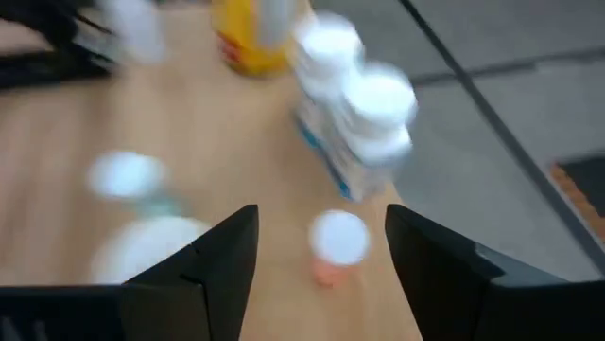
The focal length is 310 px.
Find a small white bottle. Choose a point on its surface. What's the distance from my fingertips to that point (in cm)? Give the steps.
Where the fingertips would meet: pixel (329, 221), depth ≈ 10.9 cm
Small white bottle: pixel (369, 141), depth ≈ 17.8 cm
Ahead = object depth - fingertip depth = 17.8 - 10.9 = 6.9 cm
Right of the fingertips ≈ 3.0 cm
Down from the fingertips ≈ -3.4 cm
Total distance = √(ahead² + right² + down²) = √(6.9² + 3.0² + (-3.4)²) = 8.3 cm
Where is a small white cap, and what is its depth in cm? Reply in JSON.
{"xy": [379, 91], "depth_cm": 17.2}
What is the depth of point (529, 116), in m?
1.514
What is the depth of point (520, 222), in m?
1.214
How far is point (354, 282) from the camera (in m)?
0.195
